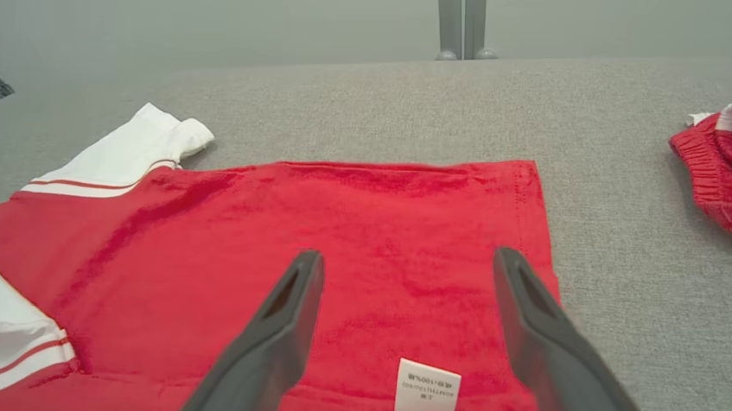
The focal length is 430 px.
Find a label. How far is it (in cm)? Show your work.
Position in the image: (428, 388)
Opposite edges: (397, 386), (458, 393)
Apparent span = sqrt((458 - 397)**2 + (393 - 386)**2) = 61 px
Physical span ~ 2.5 cm
Depth = focal length * physical span / apparent span = 430 * 2.5 / 61 = 17.6 cm
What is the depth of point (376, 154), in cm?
32.8
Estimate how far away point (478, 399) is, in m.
0.19
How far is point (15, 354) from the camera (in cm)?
23.6
